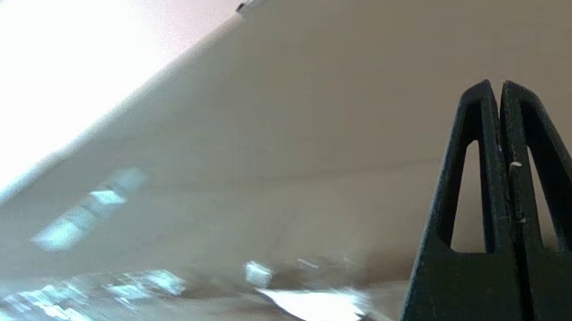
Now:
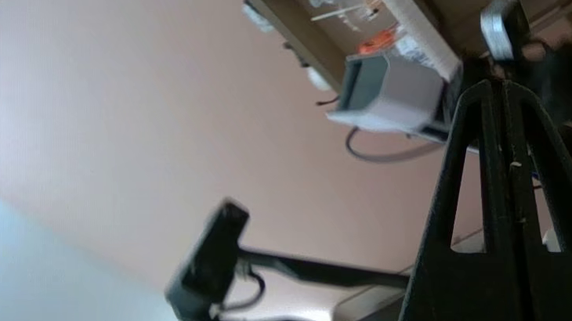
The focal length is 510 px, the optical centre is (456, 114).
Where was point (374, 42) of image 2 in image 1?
hidden
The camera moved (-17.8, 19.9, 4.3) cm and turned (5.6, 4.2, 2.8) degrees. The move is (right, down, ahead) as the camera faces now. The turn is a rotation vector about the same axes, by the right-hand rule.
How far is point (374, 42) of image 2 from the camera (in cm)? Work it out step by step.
In image 1: hidden, so can't triangulate
Depth ≈ 147.4 cm
